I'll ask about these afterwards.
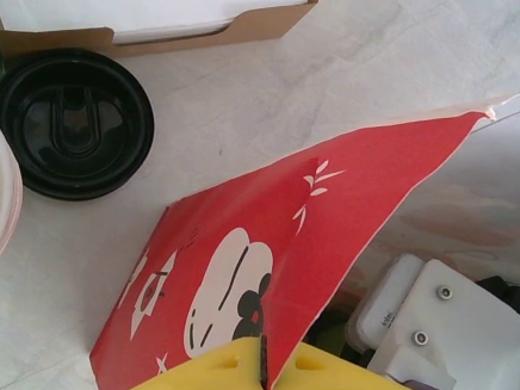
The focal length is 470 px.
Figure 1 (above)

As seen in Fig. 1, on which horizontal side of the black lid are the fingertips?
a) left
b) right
b) right
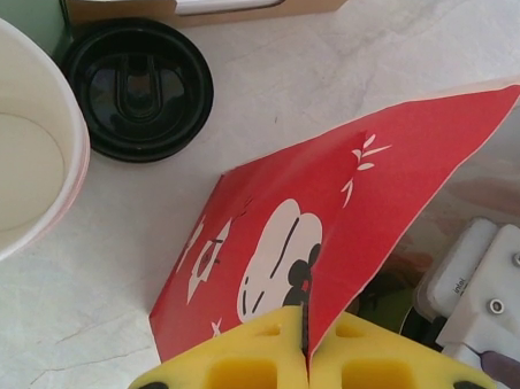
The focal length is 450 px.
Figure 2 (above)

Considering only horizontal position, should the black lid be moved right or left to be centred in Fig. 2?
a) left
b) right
b) right
